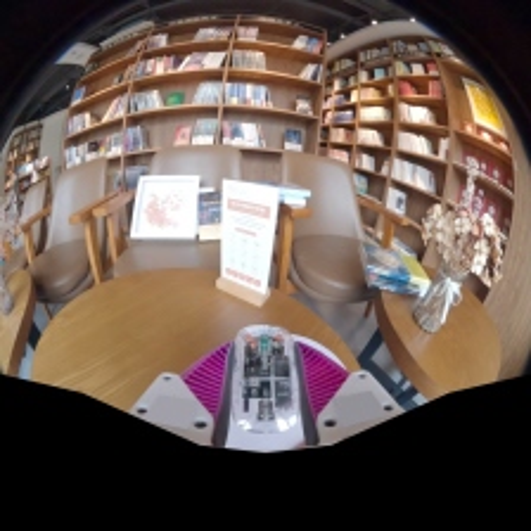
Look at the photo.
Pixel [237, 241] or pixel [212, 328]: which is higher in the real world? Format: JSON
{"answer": "pixel [237, 241]"}
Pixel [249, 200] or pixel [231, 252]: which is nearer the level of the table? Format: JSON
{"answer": "pixel [231, 252]"}
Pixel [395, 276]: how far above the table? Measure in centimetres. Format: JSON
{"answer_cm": 4.0}
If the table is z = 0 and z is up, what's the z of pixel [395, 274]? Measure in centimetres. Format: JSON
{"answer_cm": 4.5}
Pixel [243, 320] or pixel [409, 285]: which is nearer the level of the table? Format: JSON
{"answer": "pixel [243, 320]"}
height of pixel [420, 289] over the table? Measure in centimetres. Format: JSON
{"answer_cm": 2.3}
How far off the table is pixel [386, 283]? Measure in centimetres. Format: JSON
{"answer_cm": 2.1}
